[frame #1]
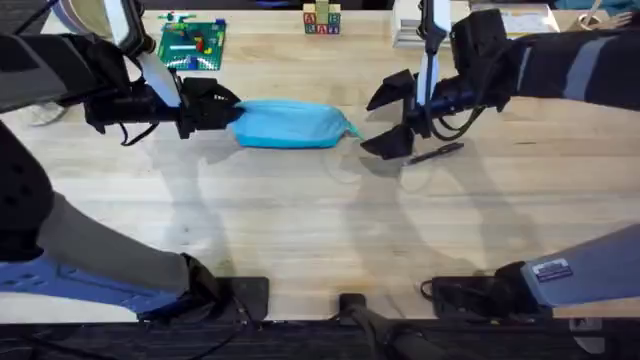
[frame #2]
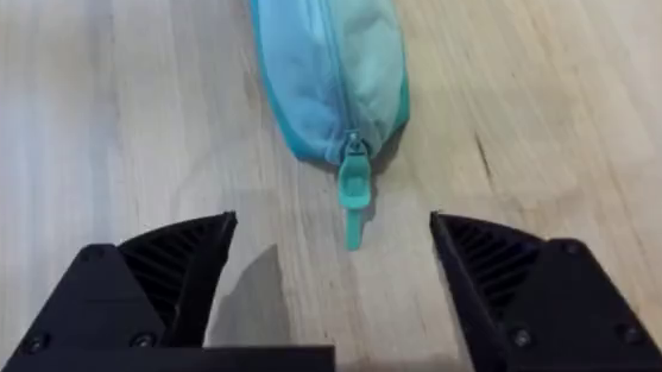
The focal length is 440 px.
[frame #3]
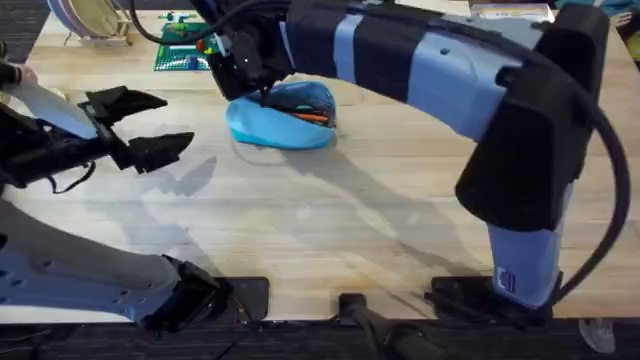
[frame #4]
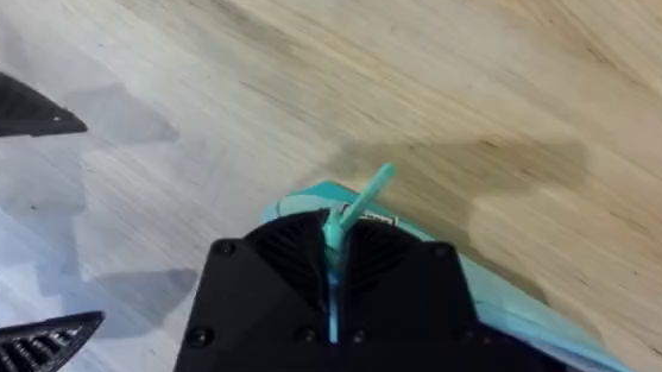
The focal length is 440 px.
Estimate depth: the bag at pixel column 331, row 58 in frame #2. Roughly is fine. roughly 22 centimetres
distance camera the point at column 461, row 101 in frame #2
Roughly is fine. roughly 27 centimetres
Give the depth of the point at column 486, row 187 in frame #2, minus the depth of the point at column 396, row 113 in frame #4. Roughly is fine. -4 centimetres
